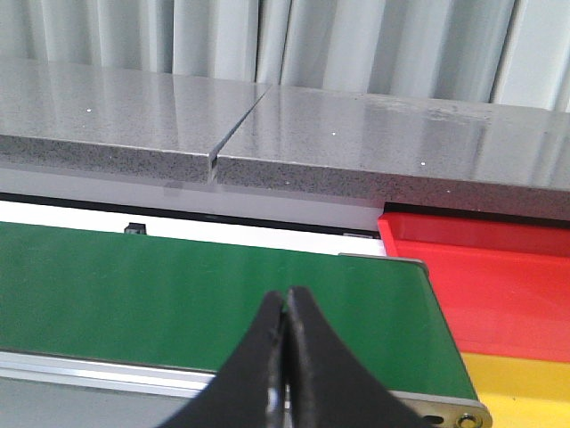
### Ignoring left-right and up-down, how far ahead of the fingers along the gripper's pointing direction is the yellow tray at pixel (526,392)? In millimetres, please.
172 mm.

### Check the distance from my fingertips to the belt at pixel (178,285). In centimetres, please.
23.1 cm.

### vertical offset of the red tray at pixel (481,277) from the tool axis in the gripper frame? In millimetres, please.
183 mm down.

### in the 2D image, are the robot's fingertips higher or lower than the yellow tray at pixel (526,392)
Higher.

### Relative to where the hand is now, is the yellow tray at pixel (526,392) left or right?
Right.

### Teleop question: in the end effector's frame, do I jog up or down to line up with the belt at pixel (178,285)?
Down.

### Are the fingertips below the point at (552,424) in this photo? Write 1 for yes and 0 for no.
0.

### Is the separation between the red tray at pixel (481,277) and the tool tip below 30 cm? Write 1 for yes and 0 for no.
0

